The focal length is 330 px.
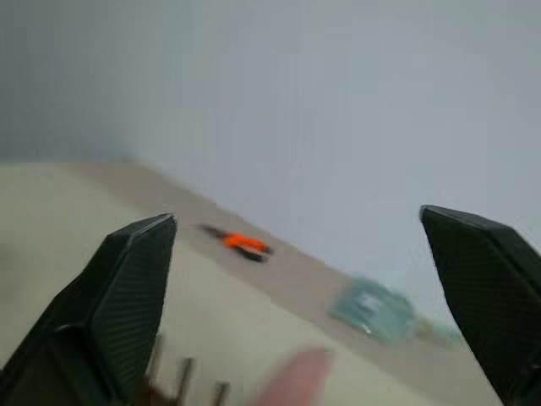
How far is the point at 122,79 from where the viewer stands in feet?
2.888

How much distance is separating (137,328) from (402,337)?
22.16 inches

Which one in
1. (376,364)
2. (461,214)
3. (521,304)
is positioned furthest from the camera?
(376,364)

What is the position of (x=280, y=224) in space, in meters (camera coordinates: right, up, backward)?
(0.032, -0.049, -0.751)

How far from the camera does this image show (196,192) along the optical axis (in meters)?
0.848

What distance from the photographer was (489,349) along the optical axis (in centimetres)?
7.1

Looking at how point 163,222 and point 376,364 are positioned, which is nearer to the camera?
point 163,222

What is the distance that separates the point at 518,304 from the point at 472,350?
0.066 feet

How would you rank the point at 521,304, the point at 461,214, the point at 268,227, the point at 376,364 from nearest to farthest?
the point at 521,304
the point at 461,214
the point at 376,364
the point at 268,227

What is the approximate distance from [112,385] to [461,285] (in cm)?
8.1

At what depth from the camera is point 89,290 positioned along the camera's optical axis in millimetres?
62

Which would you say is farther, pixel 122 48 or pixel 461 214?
pixel 122 48

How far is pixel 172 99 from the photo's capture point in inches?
32.58

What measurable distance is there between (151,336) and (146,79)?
0.886 meters

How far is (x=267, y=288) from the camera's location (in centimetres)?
57.4

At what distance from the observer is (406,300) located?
2.028 feet

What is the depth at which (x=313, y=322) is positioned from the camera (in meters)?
0.518

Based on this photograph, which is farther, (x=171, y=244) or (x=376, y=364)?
(x=376, y=364)

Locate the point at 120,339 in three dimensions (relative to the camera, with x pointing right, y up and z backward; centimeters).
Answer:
(-2.9, -2.7, -6.6)

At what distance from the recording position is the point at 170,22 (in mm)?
798

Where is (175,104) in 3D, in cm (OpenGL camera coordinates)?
(-22.5, 24.4, -82.8)
